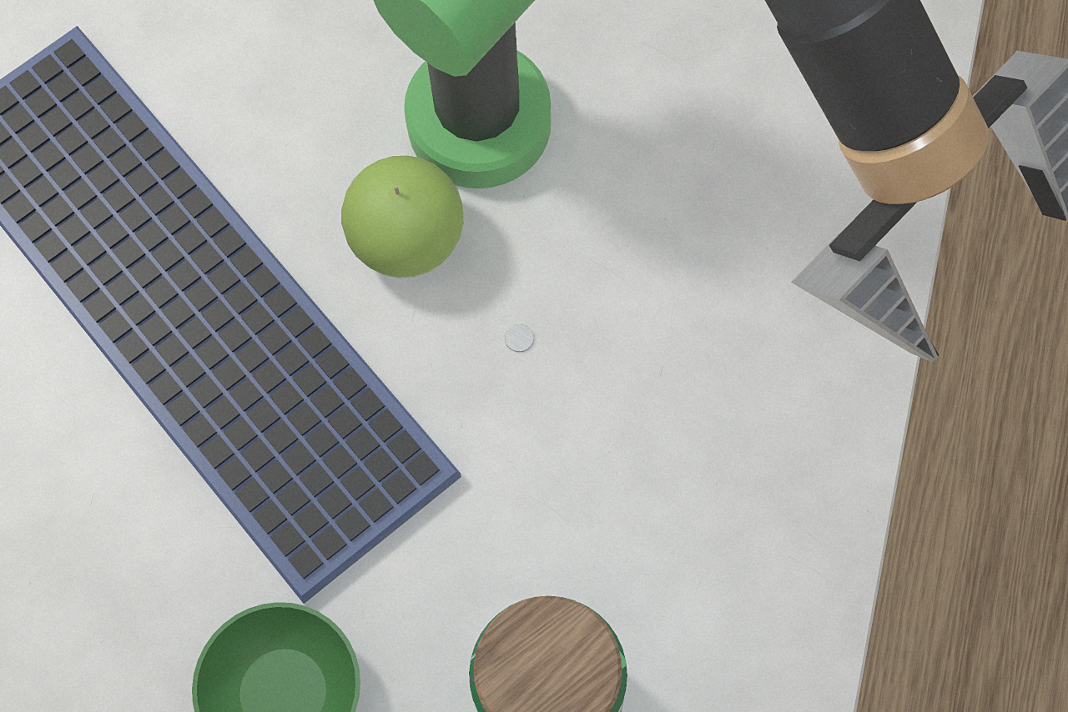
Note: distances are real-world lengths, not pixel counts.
A straight line from pixel [166, 184] to pixel [898, 679] would be 41.9 inches long.
Looking through the camera, pixel [322, 701] is about 42.6 inches away.
Of pixel [919, 624] and the keyboard at [205, 321], the camera is farther from pixel [919, 624].
In terms of distance to the camera, between the coin at [519, 338] and pixel [898, 679] the larger belongs to pixel [898, 679].
Checking pixel [692, 353] against pixel [546, 705], the farther from the camera turns out to be pixel [692, 353].
Of pixel [166, 184] and pixel [979, 150], the one farther from the camera is pixel [166, 184].
